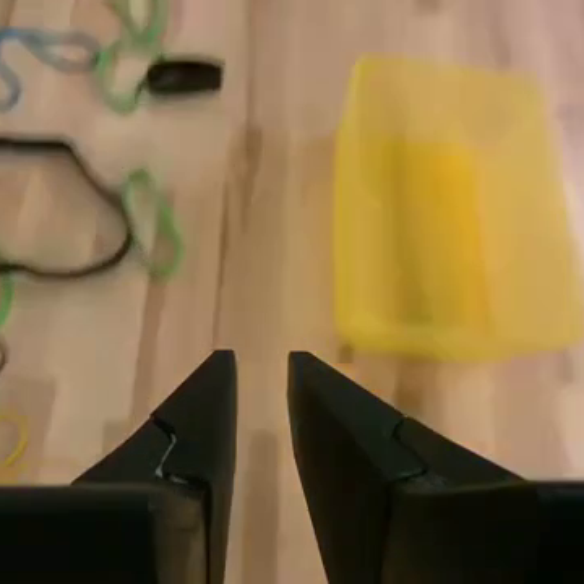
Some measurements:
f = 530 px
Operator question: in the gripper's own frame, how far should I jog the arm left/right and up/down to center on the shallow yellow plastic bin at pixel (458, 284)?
right 146 mm / down 65 mm
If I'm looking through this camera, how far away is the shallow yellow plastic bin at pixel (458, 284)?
353 mm
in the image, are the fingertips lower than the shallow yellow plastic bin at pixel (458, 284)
yes
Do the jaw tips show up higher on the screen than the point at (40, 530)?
yes
